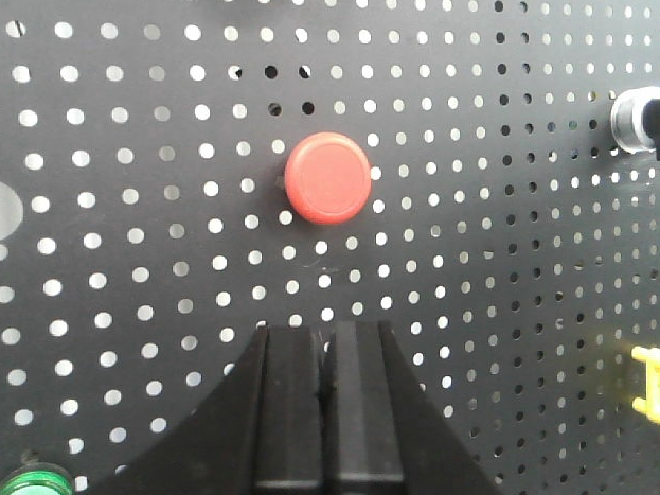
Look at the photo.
Locate a red button and estimate the distance from the camera (centimeters). Write null for anything that's not in the picture. (328, 178), 22.4 centimetres
